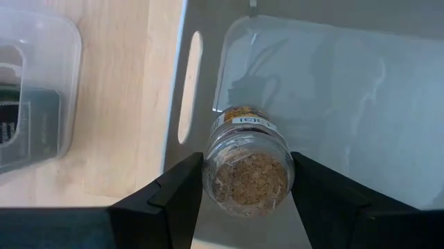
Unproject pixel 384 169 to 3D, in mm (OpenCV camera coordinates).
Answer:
(121, 32, 168)

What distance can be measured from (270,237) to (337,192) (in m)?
0.137

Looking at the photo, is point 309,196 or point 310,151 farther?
point 310,151

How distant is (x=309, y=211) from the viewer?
0.084 meters

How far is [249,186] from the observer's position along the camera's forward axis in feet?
0.281

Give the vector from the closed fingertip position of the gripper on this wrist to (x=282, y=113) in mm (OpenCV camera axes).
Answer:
(34, -29, 61)

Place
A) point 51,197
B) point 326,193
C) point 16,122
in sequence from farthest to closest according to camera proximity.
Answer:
point 51,197
point 16,122
point 326,193

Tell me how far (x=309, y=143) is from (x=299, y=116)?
0.075 feet

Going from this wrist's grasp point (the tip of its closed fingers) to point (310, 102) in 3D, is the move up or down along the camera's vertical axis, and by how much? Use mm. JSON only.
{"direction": "up", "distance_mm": 37}

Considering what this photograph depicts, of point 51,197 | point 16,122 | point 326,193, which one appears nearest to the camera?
point 326,193

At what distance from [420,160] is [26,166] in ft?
0.936

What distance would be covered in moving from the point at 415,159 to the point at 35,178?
0.311 meters

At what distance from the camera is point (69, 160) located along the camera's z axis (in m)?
0.192

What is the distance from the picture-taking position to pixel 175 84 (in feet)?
0.577

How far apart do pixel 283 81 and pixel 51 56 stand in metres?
0.188

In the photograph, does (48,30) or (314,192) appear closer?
(314,192)

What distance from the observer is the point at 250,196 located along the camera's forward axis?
8.6 cm

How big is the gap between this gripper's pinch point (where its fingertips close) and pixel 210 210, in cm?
9.4

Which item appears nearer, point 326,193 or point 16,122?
point 326,193

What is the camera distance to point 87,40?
0.179 m

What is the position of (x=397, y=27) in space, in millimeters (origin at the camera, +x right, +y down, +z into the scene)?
(122, -70, 156)

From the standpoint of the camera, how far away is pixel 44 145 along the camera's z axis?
0.546 feet

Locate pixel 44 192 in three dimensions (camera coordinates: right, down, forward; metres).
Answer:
(-0.159, 0.058, 0.198)

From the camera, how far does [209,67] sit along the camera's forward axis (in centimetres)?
17.2

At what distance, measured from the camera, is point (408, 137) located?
6.44 inches

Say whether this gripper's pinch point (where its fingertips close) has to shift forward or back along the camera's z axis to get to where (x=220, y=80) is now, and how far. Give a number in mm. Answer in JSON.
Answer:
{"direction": "forward", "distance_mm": 63}
